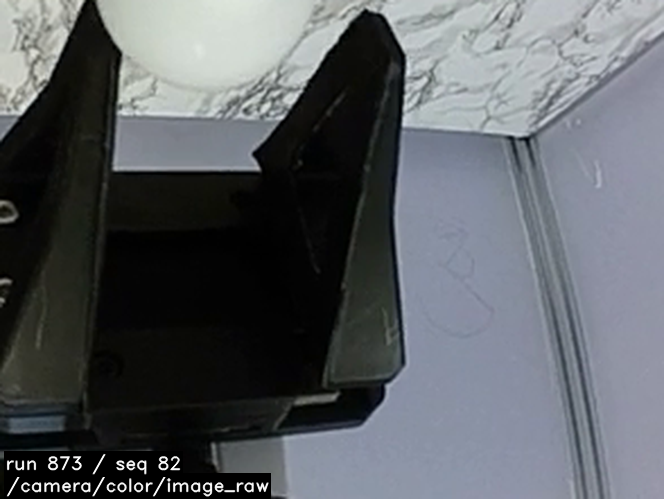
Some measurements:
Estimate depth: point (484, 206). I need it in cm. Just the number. 98.9
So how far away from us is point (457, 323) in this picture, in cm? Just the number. 90.9
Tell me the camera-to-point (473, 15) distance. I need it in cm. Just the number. 68.7
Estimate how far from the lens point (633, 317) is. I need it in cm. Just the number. 86.6
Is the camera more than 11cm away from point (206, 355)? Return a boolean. true
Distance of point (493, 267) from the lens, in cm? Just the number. 96.2
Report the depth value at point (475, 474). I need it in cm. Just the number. 85.2
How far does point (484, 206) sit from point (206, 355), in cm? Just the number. 85.9
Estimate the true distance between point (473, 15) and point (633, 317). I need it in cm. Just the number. 41.4
